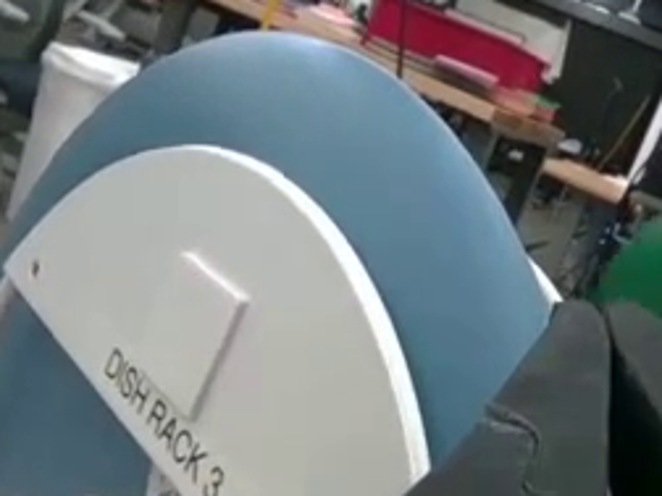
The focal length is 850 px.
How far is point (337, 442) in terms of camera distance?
157 millimetres

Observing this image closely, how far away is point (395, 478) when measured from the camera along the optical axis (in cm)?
13.2

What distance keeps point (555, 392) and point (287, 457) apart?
0.10m

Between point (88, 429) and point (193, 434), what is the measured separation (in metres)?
0.06

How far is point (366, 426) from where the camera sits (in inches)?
6.06

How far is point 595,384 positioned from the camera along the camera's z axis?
0.08 meters

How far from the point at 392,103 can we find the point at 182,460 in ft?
0.27

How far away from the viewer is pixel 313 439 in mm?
160

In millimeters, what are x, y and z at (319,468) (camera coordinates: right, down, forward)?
(-1, 39, 159)

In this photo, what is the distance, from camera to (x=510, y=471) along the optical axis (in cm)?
6.3

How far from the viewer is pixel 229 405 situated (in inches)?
6.93

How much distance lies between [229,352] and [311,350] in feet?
0.07

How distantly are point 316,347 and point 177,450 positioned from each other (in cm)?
4.0

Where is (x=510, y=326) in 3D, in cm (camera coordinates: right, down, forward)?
(3.0, 1.3, 14.1)

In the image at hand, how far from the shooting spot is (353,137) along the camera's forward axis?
6.94 inches

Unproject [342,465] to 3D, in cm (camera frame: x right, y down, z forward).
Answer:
(0.3, 3.8, 15.6)

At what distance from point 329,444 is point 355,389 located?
11mm

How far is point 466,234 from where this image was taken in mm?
161
